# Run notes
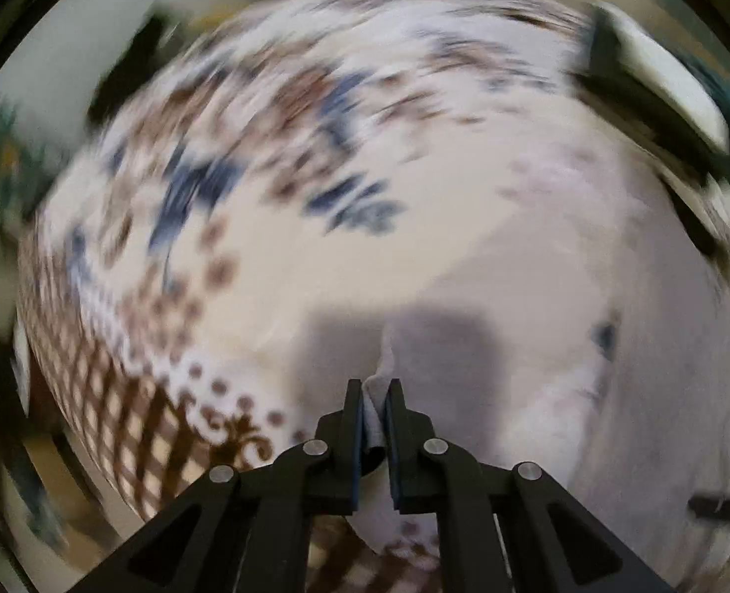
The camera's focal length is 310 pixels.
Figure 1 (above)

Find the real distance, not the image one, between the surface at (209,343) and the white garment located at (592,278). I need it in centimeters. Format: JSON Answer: {"value_cm": 24.6}
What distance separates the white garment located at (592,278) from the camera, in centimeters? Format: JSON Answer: {"value_cm": 16.5}
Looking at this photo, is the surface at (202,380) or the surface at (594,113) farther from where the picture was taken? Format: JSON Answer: {"value": "surface at (594,113)"}
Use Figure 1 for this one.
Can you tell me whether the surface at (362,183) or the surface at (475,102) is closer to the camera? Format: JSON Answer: {"value": "surface at (362,183)"}
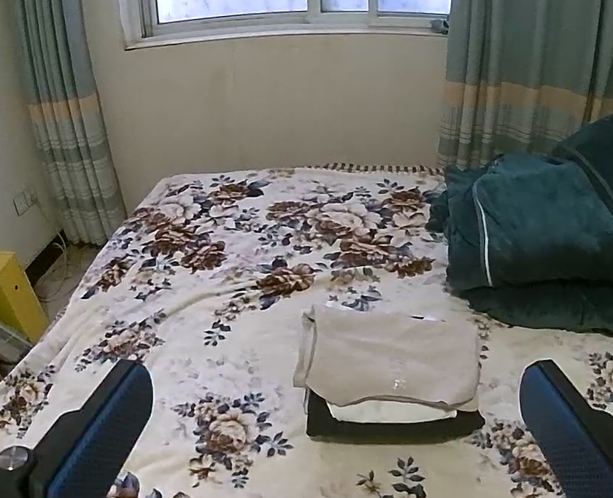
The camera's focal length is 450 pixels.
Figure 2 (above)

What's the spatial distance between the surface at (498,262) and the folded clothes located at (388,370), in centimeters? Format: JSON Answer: {"value_cm": 37.1}
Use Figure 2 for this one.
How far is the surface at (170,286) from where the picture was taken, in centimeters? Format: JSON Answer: {"value_cm": 105.7}
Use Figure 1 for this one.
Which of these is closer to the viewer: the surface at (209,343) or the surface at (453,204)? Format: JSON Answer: {"value": "surface at (209,343)"}
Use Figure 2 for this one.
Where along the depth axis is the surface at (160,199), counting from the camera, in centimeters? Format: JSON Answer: {"value_cm": 142.2}
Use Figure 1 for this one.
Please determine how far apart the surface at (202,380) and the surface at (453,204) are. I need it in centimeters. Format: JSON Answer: {"value_cm": 18.1}
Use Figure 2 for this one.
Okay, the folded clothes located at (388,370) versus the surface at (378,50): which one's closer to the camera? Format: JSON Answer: {"value": "folded clothes located at (388,370)"}
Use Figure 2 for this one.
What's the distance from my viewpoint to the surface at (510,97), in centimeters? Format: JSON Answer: {"value_cm": 138.7}
